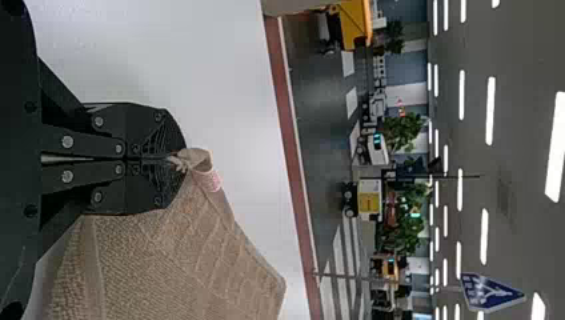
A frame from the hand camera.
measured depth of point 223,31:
0.3 metres
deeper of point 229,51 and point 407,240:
point 407,240
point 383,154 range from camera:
7.0 metres
